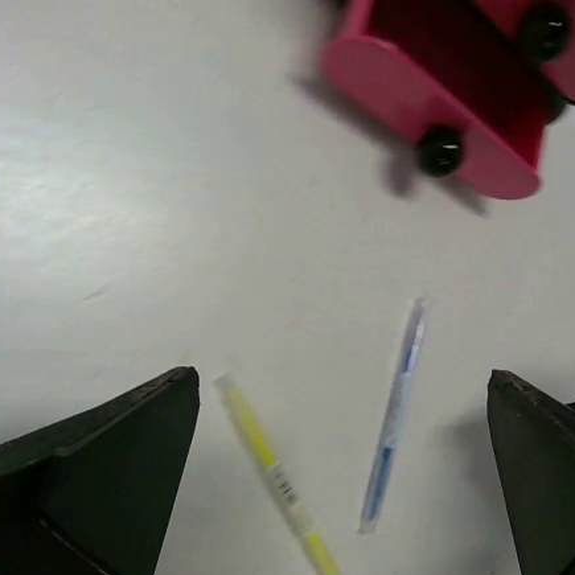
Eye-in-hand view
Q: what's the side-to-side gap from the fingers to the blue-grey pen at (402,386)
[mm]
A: From here, 33 mm right.
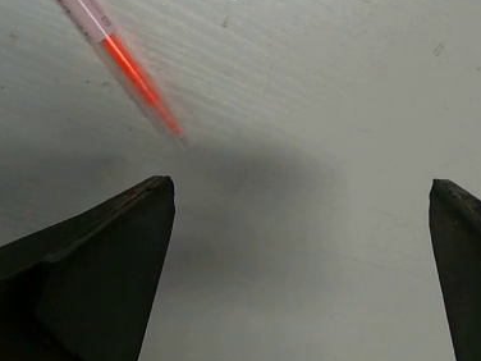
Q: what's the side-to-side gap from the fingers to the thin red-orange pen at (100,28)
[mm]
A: From here, 73 mm left.
